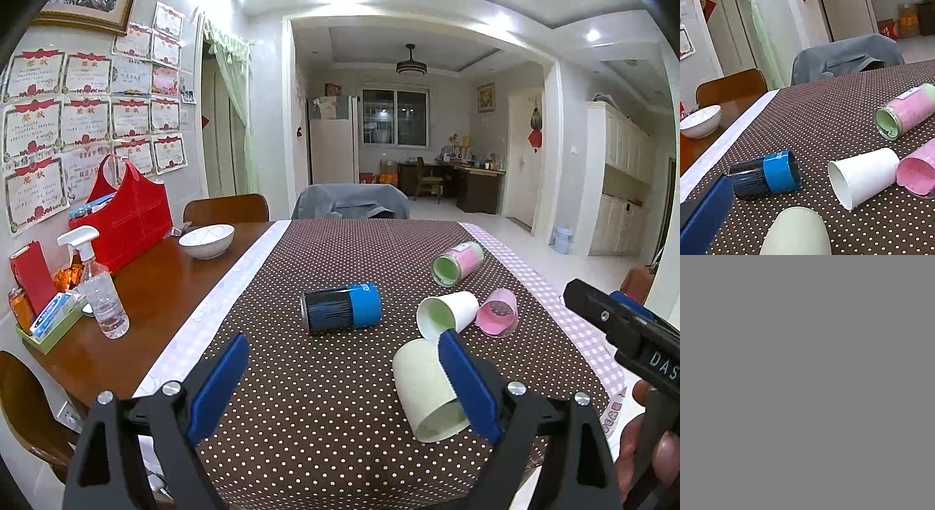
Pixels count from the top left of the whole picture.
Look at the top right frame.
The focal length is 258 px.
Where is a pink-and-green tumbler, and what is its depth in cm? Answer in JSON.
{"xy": [908, 110], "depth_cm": 45.0}
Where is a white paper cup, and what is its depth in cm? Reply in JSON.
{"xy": [862, 177], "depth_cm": 31.6}
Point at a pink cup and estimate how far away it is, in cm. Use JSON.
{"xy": [927, 167], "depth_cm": 32.1}
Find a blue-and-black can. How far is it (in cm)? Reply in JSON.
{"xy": [768, 175], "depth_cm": 37.4}
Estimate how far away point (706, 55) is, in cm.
159.0
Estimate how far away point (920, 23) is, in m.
4.52
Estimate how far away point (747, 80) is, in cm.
115.9
